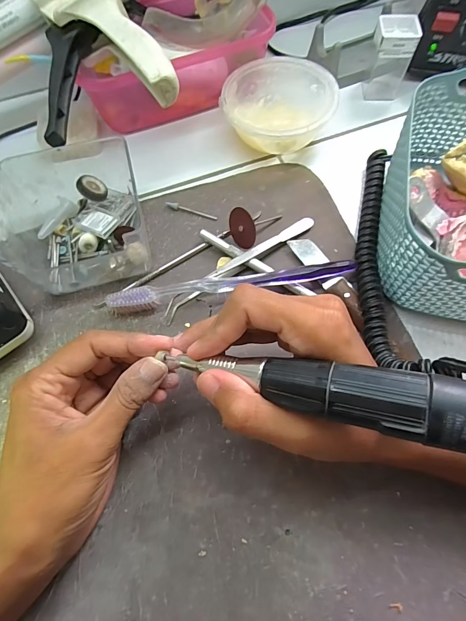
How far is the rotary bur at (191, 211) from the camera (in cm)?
31.4
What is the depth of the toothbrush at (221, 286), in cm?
27.3
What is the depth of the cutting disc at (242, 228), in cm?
28.9
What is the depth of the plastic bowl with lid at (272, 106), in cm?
33.5
